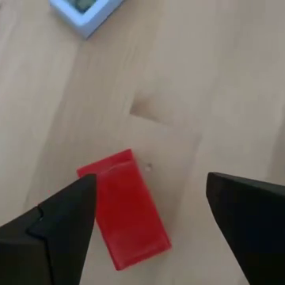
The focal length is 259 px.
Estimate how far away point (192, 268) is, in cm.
15.7
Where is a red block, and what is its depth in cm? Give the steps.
Location: (126, 207)
Edges: (103, 159), (144, 260)
Apparent size = sqrt((144 - 103)^2 + (260 - 159)^2) = 109 px
True size ≈ 6.1 cm
Distance = focal length * true size / apparent size = 259 * 6.1 / 109 = 14.5 cm
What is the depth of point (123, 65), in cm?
17.1
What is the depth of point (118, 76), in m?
0.17
